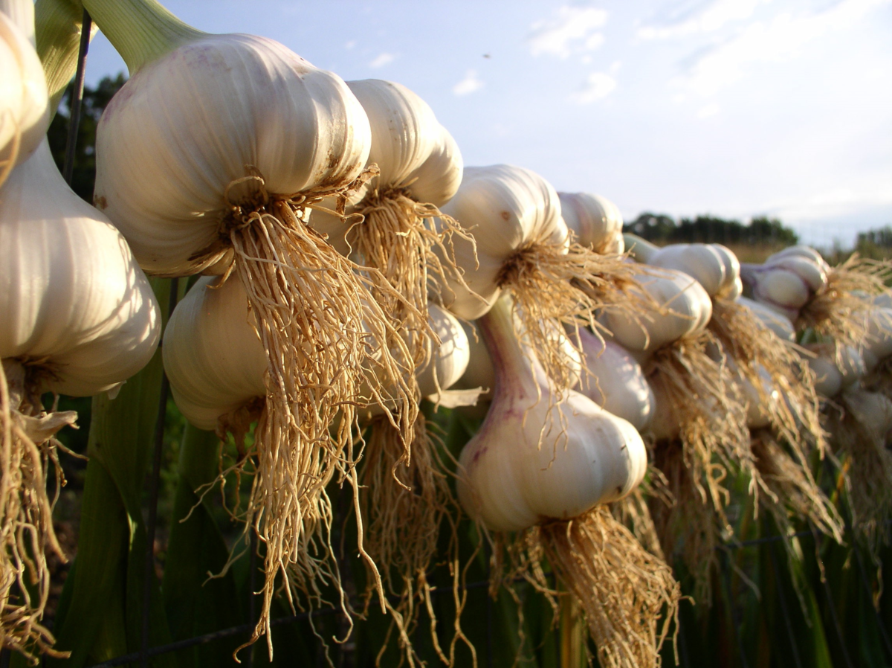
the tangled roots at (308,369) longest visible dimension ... 10.5 centimeters.
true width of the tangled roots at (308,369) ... 3.4 centimeters.
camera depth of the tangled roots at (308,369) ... 19.2 centimeters.
